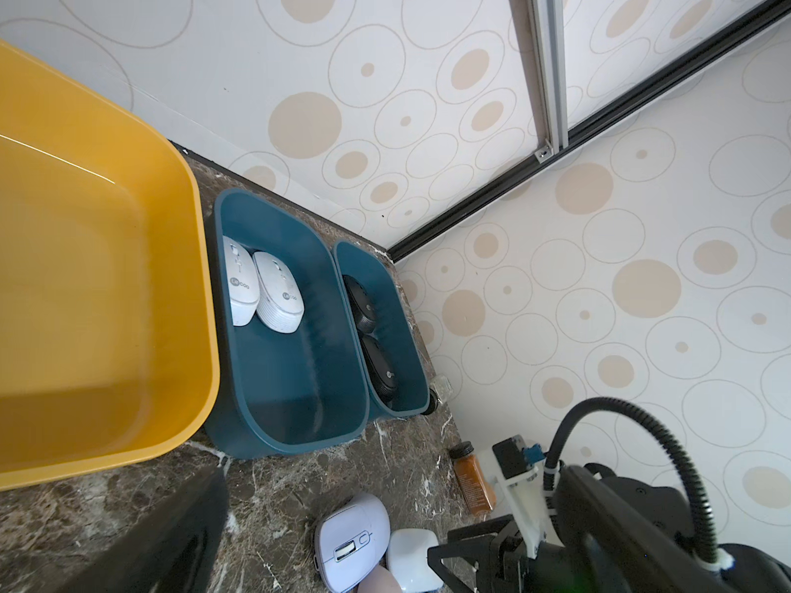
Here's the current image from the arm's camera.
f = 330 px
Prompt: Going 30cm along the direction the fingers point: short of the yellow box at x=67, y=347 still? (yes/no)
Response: no

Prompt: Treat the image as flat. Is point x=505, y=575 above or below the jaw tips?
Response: below

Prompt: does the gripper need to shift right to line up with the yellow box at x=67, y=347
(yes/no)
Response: no

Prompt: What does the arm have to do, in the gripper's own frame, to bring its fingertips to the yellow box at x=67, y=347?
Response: left: 20.9cm, down: 3.6cm, forward: 11.6cm

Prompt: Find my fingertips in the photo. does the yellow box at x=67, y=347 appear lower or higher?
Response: higher

